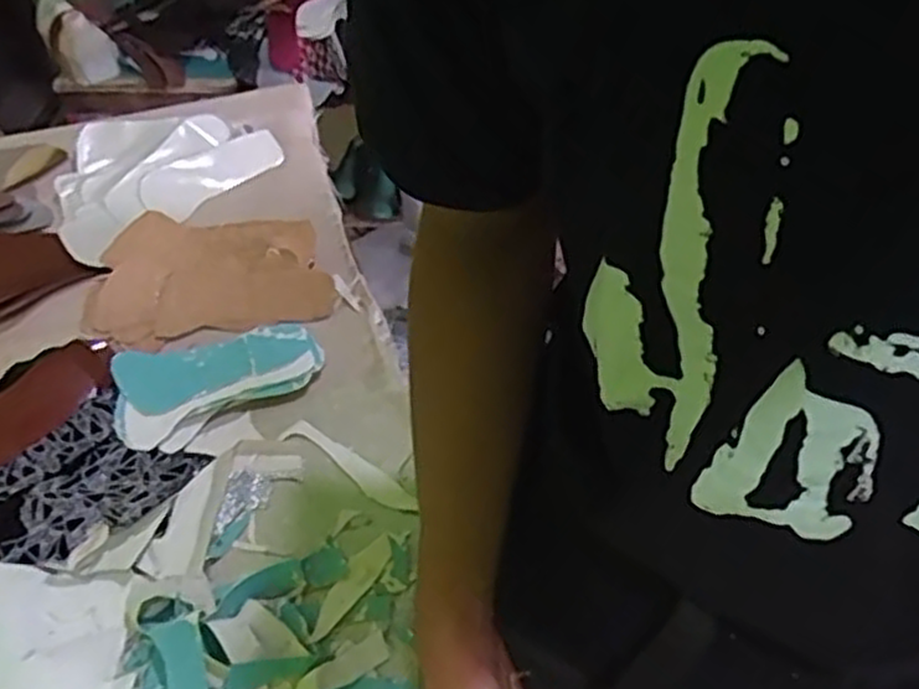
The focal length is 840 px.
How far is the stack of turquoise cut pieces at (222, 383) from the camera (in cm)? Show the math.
Edge pixels: (115, 407), (320, 370)
Physical size ≈ 18.4 cm
Apparent size = √((320 - 115)² + (407 - 370)²) = 208 px
Depth = focal length × physical size / apparent size = 840 × 18.4 / 208 = 74.3 cm
